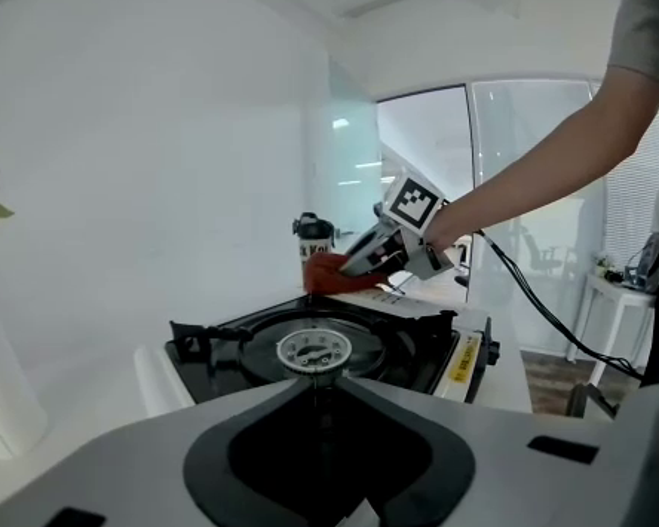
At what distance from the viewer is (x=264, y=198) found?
1103 millimetres

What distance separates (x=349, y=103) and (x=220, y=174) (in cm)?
133.1

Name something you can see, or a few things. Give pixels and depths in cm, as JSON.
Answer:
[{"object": "burner", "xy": [321, 349], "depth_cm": 19.9}]

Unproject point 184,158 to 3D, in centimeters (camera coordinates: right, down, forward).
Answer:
(-58.7, -43.4, 76.7)

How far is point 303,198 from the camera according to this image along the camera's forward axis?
132.0 centimetres

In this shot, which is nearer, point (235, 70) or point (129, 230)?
point (129, 230)

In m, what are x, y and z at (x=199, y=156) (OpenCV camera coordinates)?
(-0.547, -0.456, 0.815)

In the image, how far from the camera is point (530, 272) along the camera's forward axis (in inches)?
59.83

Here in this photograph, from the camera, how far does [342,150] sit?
1.573 m

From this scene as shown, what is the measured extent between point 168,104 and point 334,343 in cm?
107.2

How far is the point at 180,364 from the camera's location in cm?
15.4

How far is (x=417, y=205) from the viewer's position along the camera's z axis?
285 millimetres

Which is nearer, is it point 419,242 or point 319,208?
point 419,242

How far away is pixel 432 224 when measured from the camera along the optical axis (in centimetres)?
29.7

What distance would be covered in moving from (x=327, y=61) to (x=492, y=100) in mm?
1376

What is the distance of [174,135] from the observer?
715 millimetres

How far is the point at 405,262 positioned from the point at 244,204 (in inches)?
35.54

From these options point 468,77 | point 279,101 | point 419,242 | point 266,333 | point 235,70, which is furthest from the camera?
point 468,77
